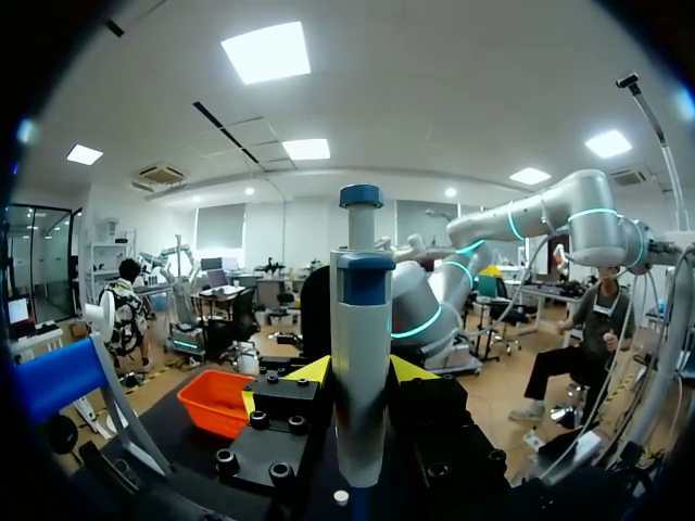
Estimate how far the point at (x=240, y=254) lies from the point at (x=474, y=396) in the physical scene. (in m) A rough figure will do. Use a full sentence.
The direct distance between the point at (x=474, y=396) and the point at (x=240, y=254) works out to 5.4 metres.

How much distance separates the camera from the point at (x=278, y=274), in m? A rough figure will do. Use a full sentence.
In camera coordinates, the point at (x=278, y=274) has a depth of 4.4 metres.

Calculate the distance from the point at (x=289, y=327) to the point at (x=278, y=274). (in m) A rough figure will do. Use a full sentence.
The estimated distance from the point at (x=278, y=274) to the point at (x=289, y=327) is 1.3 metres.

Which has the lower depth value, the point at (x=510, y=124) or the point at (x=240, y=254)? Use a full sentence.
In the depth comparison of the point at (x=510, y=124) and the point at (x=240, y=254), the closer one is the point at (x=510, y=124).

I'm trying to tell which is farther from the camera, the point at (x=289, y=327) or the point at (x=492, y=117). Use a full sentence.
Between the point at (x=492, y=117) and the point at (x=289, y=327), the one that lies farther from the camera is the point at (x=289, y=327).

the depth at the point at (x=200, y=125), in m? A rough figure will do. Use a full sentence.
The distance between the lens and the point at (x=200, y=125) is 1.7 metres.

